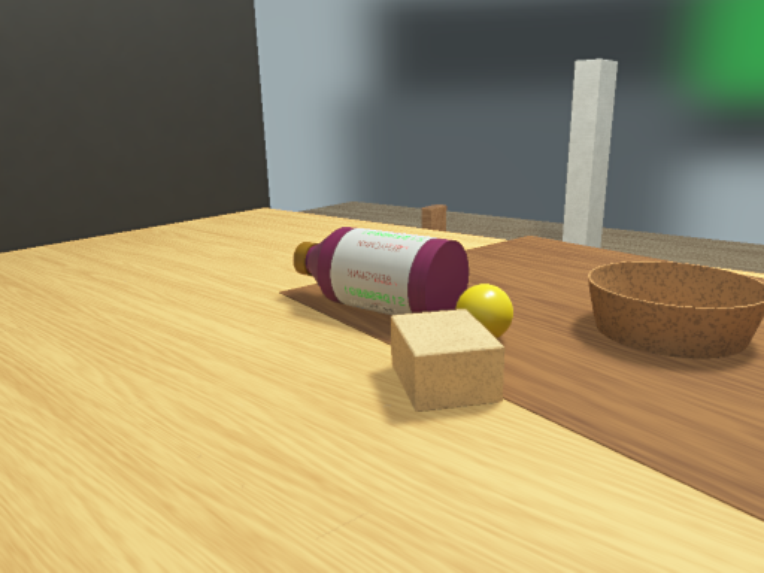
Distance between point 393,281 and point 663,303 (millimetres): 221 millimetres
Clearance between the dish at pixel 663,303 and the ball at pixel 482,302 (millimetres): 60 millimetres
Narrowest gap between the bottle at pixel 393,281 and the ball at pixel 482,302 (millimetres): 16 millimetres
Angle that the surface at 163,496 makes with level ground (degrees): 0 deg
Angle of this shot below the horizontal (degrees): 17 deg
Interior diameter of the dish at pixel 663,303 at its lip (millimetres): 113 millimetres
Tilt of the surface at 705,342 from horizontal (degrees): 75 deg
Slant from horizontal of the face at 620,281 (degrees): 77 deg
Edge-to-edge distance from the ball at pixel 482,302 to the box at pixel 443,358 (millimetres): 15 millimetres
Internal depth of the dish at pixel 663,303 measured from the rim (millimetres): 35 millimetres
